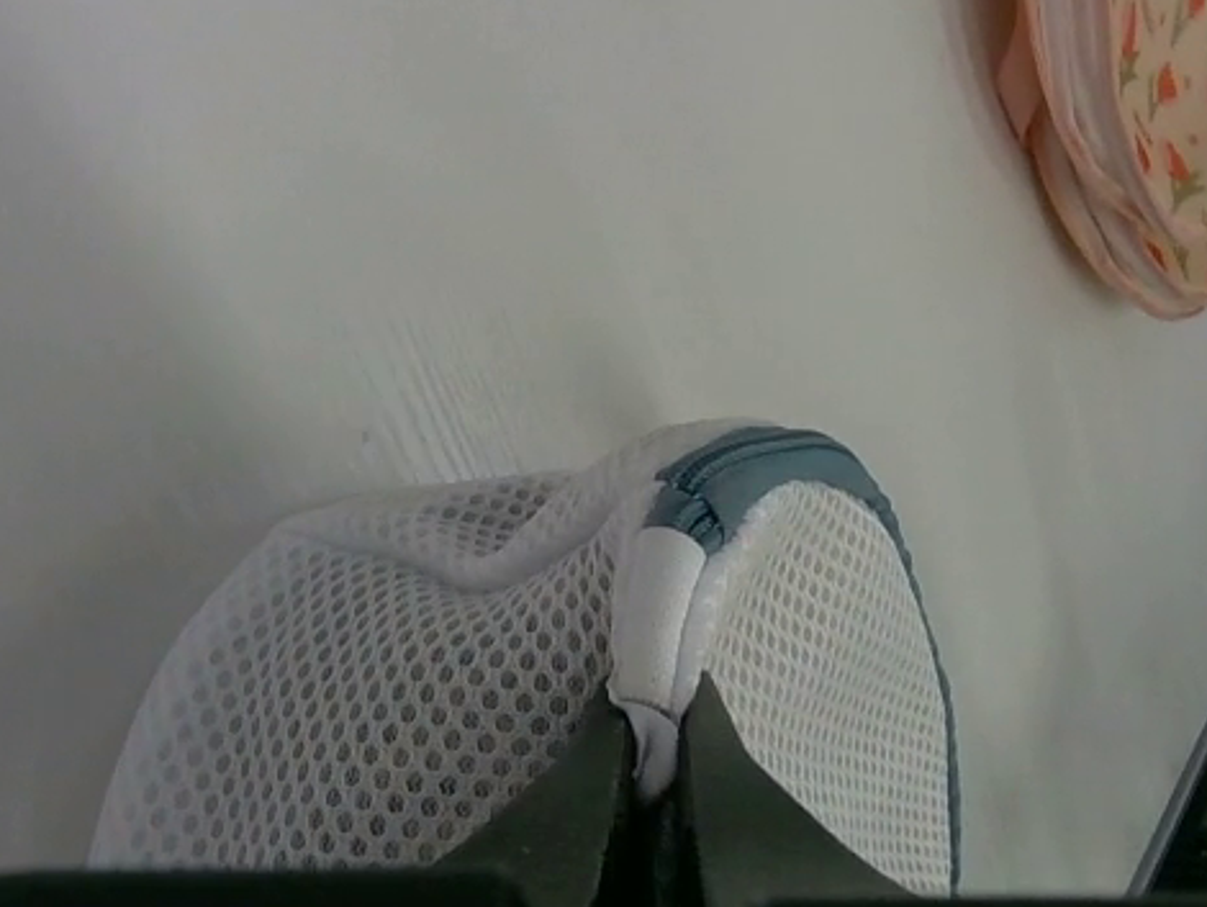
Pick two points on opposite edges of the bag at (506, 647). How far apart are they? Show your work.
Physical size ≈ 14.6 cm
Endpoints: (180, 636), (934, 662)
Apparent size = √((934 − 180)² + (662 − 636)²) = 754 px
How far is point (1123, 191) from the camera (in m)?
0.42
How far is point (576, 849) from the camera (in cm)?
8.4
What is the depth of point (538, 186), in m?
0.25
